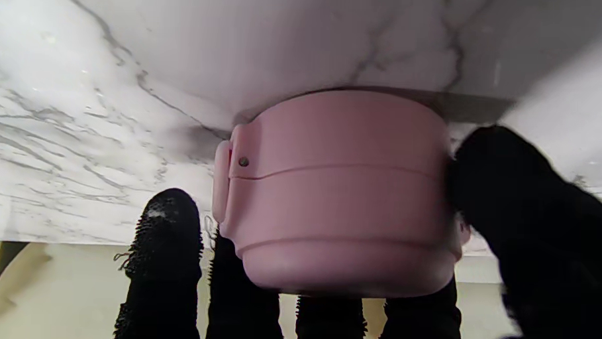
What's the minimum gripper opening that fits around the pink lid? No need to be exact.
59 mm
